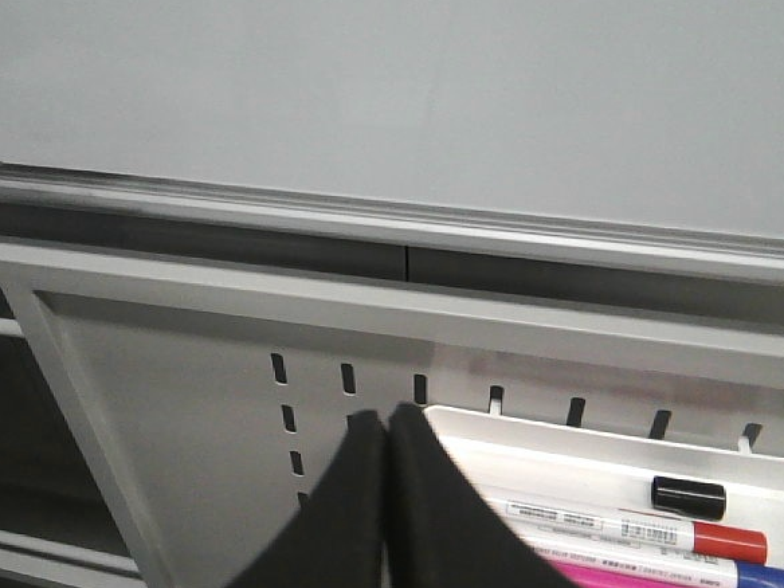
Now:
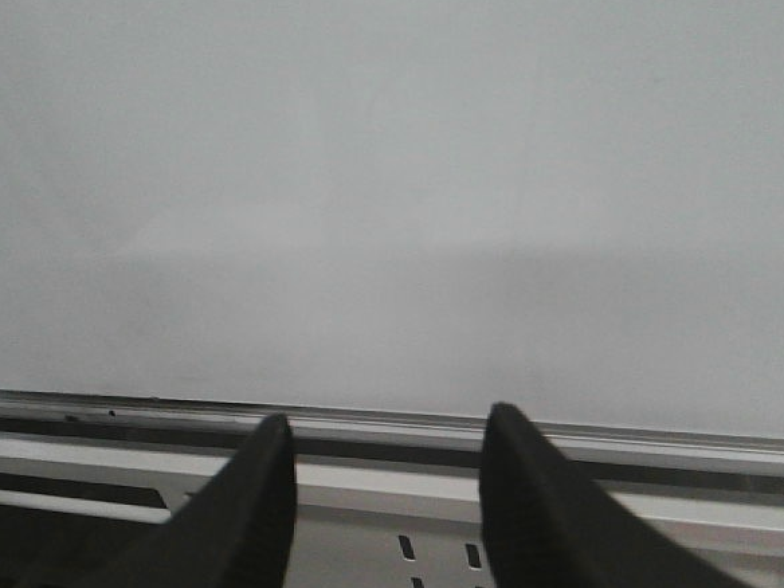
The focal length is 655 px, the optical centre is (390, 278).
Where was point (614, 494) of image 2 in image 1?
[500, 299]
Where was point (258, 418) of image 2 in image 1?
[119, 193]
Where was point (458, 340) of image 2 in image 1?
[355, 96]
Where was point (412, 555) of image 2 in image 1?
[285, 378]
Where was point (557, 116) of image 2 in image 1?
out of view
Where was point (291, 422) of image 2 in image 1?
[160, 199]
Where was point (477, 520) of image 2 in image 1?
[356, 326]
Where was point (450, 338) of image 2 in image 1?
[347, 94]
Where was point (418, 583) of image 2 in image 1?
[288, 411]
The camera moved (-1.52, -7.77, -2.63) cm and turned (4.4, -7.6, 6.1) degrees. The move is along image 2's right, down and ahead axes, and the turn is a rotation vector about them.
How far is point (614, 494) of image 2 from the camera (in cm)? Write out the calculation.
In image 1: (500, 299)
Lens distortion: small
Without the rotation = (500, 299) rotated by (-4.4, 7.6, -6.1) degrees = (597, 334)
Shift in y = 334 - 494 = -160 px
Pixels from centre = 334 - 278 = 56 px
Depth = (focal length * move down - pixels from centre * move ahead) / shift = (655 * (-7.77) - 56 * (-2.63)) / (-160) = (-5089.35 - (-147.28)) / (-160) = -4942.07 / (-160) = 30.9 cm
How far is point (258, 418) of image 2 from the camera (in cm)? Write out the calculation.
In image 1: (119, 193)
Lens distortion: small
Without the rotation = (119, 193) rotated by (-4.4, 7.6, -6.1) degrees = (213, 270)
Shift in y = 270 - 418 = -148 px
Pixels from centre = 270 - 278 = -8 px
Depth = (focal length * move down - pixels from centre * move ahead) / shift = (655 * (-7.77) - (-8) * (-2.63)) / (-148) = (-5089.35 - 21.04) / (-148) = -5110.39 / (-148) = 34.5 cm
